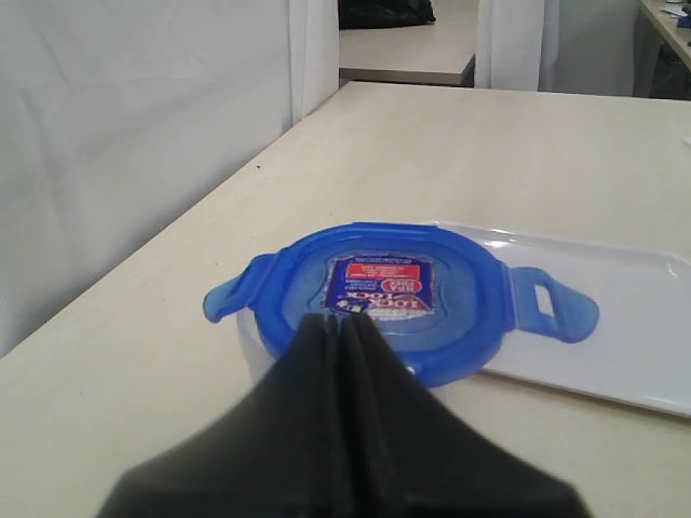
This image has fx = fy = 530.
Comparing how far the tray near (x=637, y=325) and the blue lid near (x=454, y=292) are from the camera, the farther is the tray.
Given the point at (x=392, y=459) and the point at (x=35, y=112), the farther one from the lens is the point at (x=35, y=112).
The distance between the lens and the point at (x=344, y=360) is 96 millimeters.
